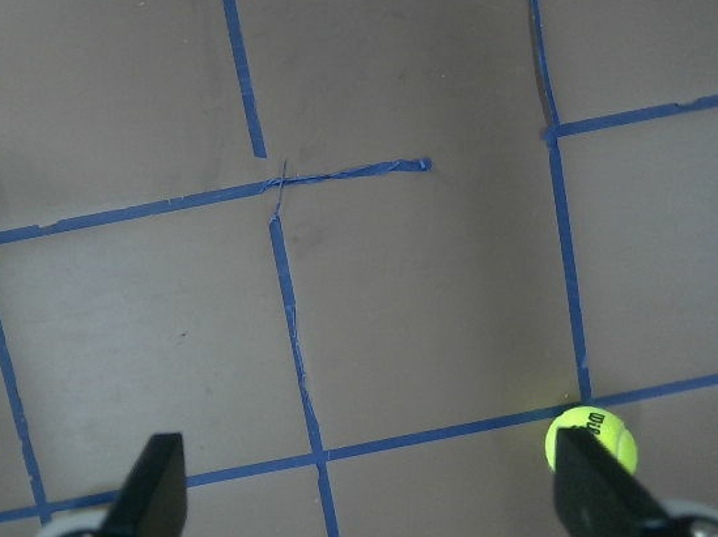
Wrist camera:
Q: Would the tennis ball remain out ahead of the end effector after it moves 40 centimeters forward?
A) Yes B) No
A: B
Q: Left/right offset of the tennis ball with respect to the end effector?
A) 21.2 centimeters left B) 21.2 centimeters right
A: B
